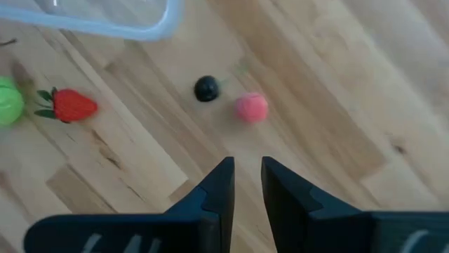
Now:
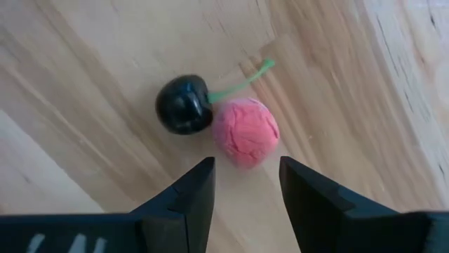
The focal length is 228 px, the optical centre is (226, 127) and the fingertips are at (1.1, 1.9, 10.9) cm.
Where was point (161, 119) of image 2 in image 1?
[196, 95]
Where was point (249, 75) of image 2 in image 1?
[235, 73]
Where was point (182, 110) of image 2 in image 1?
[205, 90]
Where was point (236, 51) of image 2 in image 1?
[227, 62]
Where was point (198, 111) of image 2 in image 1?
[212, 90]
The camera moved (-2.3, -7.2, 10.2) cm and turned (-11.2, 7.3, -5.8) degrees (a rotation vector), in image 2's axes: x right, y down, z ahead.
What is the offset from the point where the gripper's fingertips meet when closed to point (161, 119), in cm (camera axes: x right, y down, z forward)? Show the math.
Match in image 1: (196, 95)
Lens distortion: small
With the camera's turn undone = (196, 95) rotated by (11.2, -7.3, 5.8) degrees = (169, 41)
Disparity in y = 41 - 119 = -78 px
Pixels from centre = 41 - 127 = -86 px
Depth = (focal length * move down - pixels from centre * move ahead) / disparity = (228 * (-7.2) - (-86) * 10.2) / (-78) = (-1641.6 - (-877.2)) / (-78) = -764.4 / (-78) = 9.8 cm
Right of the camera = (x - centre x) * depth / focal length = (161 - 226) * 9.8 / 228 = -2.8 cm
Down from the camera = (y - centre y) * depth / focal length = (119 - 127) * 9.8 / 228 = -0.3 cm
From the fingertips = (right, down, depth) - fingertips = (-2.8, -0.3, 9.8) - (1.1, 1.9, 10.9) = (-3.9, -2.2, -1.1) cm
Between the fingers? no
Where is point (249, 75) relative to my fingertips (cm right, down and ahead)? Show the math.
Match in image 1: (235, 73)
Lens distortion: small
With the camera's turn undone = (235, 73) rotated by (11.2, -7.3, 5.8) degrees = (214, 23)
Disparity in y = 23 - 75 = -52 px
Pixels from centre = 23 - 127 = -104 px
Depth = (focal length * move down - pixels from centre * move ahead) / disparity = (228 * (-7.2) - (-104) * 10.2) / (-52) = (-1641.6 - (-1060.8)) / (-52) = -580.8 / (-52) = 11.2 cm
Right of the camera = (x - centre x) * depth / focal length = (249 - 226) * 11.2 / 228 = 1.1 cm
Down from the camera = (y - centre y) * depth / focal length = (75 - 127) * 11.2 / 228 = -2.6 cm
From the fingertips = (right, down, depth) - fingertips = (1.1, -2.6, 11.2) - (1.1, 1.9, 10.9) = (0.0, -4.5, 0.3) cm
Between the fingers? no
